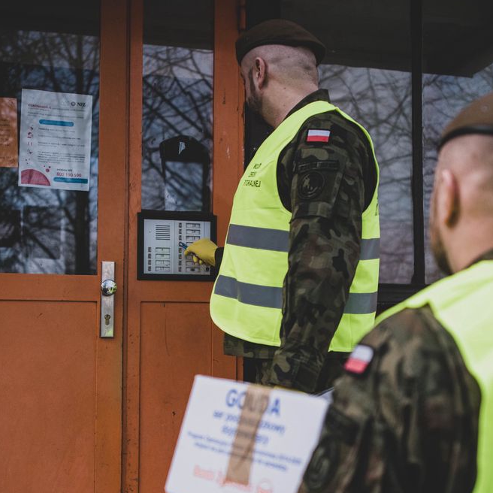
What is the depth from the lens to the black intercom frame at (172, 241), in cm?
280.7
